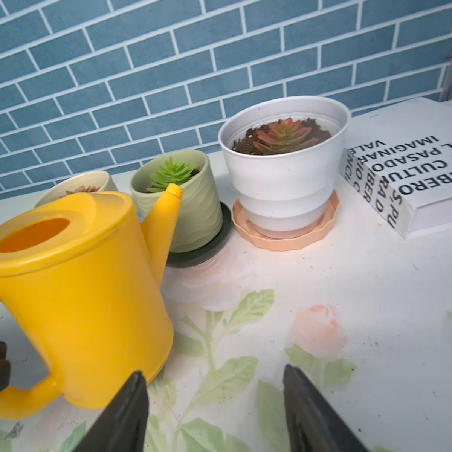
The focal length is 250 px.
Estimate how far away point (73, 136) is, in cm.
60.6
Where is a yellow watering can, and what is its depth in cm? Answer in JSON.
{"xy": [71, 264], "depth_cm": 13.2}
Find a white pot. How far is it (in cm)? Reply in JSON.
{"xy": [284, 184], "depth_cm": 24.5}
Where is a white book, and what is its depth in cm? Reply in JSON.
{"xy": [442, 168], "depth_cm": 28.2}
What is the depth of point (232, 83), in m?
0.510
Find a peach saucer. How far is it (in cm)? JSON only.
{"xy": [264, 242], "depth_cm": 30.9}
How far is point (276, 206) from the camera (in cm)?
27.0
